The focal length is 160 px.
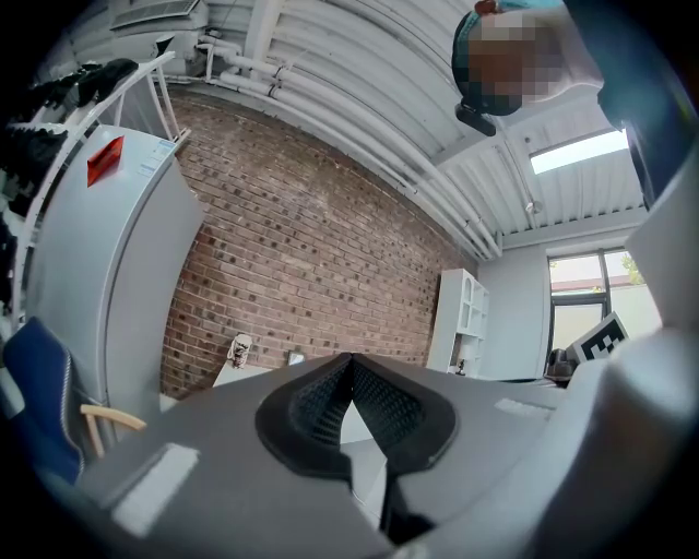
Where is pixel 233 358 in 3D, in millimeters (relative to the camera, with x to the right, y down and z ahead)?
(-605, 428, 693)

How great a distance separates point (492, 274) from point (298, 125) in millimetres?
3008

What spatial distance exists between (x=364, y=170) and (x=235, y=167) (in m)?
1.035

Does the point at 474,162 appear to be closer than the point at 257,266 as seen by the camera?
No

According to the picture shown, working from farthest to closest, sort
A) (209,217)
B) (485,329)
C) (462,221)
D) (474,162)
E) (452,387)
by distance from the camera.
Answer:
1. (485,329)
2. (462,221)
3. (474,162)
4. (209,217)
5. (452,387)

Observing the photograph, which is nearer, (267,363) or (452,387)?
(452,387)

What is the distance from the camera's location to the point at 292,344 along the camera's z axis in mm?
946

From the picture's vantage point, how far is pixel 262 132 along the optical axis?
909 millimetres

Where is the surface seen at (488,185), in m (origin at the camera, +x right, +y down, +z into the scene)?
(1.577, -1.040, 1.420)

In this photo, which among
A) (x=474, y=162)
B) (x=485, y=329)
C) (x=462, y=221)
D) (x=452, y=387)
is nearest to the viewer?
(x=452, y=387)

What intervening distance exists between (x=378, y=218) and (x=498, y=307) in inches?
82.17

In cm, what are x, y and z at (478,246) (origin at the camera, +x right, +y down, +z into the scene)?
(179.9, -41.6, 196.7)

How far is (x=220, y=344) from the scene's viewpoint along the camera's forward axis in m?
0.744

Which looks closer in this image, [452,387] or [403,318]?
[452,387]

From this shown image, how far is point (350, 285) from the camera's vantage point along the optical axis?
1.174 m

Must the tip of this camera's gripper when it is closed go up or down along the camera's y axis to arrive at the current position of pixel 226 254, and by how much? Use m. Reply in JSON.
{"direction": "up", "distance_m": 0.171}

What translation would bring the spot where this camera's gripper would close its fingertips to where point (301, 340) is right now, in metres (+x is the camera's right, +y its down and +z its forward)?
(-0.315, 0.352, 0.868)

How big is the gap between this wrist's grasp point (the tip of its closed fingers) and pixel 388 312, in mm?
1281

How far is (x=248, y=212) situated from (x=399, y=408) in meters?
1.124

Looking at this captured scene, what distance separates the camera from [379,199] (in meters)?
1.388

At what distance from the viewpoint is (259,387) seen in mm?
64

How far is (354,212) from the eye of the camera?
48.95 inches

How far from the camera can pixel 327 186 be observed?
114.3cm

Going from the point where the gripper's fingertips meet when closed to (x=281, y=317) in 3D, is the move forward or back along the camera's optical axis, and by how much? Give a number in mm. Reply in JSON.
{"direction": "forward", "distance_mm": 822}

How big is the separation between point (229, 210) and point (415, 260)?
1.553 meters

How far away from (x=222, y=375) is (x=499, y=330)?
2.830m

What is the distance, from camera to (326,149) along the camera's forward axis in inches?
45.78
